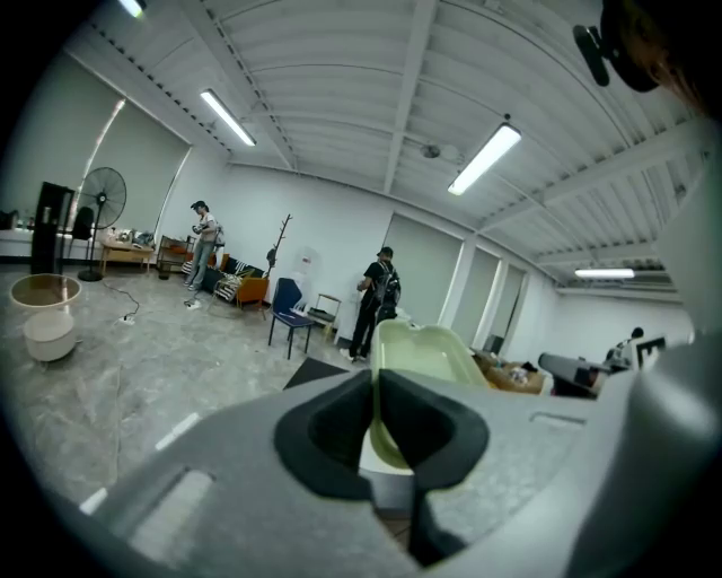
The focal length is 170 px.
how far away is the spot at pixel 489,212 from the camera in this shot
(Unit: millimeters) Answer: Maybe 2423 millimeters.
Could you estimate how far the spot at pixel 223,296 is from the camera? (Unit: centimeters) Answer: Around 222.6 centimeters.
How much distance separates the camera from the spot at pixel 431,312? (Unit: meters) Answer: Maybe 3.164 meters.
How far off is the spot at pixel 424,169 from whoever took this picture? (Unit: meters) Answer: The camera is 2.074 meters from the spot at pixel 424,169.
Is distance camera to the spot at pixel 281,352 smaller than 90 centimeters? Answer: no
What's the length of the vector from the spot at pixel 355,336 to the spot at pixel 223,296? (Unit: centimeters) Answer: About 218.9 centimeters apart.
